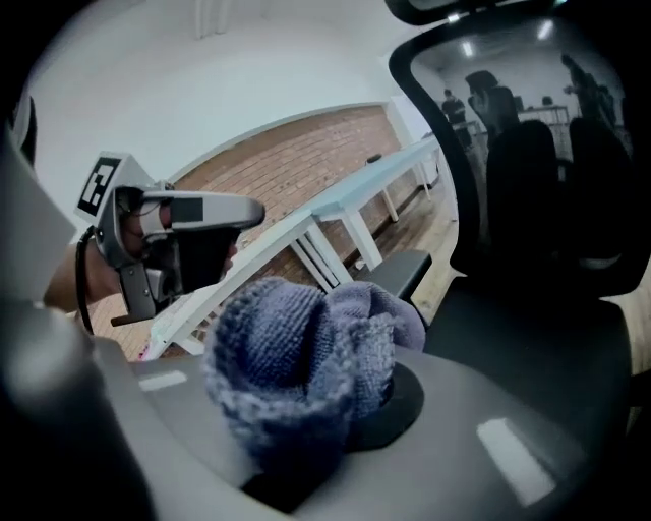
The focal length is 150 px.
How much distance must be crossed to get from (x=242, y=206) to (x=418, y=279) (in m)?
0.252

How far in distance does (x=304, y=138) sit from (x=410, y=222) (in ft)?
4.496

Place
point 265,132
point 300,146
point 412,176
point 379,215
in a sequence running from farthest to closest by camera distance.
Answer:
point 412,176 → point 379,215 → point 300,146 → point 265,132

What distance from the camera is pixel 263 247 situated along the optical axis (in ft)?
1.853

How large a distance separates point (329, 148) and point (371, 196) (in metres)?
1.086

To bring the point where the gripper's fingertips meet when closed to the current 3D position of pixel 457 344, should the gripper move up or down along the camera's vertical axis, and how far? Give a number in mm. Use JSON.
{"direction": "down", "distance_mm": 115}

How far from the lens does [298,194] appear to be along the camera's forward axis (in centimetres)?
120.4

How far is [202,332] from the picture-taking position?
752 millimetres

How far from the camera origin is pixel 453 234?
3.495 feet

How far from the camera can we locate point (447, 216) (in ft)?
4.208

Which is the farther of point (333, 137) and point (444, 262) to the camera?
point (333, 137)

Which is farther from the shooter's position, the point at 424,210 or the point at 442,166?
the point at 424,210

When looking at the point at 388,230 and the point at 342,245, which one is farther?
the point at 388,230

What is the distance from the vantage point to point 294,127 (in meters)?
1.085

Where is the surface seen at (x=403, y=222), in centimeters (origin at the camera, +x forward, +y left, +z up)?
(165.9, -89.0, 42.8)

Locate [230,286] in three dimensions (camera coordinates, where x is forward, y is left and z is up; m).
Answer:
(0.526, 0.367, -0.104)

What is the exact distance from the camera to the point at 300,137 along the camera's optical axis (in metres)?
1.129

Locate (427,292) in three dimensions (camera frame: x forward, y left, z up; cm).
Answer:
(84.3, -62.4, -20.7)

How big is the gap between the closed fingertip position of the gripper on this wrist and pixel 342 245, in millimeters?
1396

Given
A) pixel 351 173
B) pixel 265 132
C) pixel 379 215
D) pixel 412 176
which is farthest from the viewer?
pixel 412 176

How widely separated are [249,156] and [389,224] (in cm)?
160.8

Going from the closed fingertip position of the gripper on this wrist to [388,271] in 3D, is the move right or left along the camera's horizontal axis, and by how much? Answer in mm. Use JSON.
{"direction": "right", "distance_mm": 110}

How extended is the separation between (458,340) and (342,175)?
4.976 feet

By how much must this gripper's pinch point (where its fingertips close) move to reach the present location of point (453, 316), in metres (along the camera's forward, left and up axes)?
(0.166, -0.287, -0.075)

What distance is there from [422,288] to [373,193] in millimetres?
699

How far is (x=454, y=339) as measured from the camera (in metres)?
0.237

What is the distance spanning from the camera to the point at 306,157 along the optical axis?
1.187m
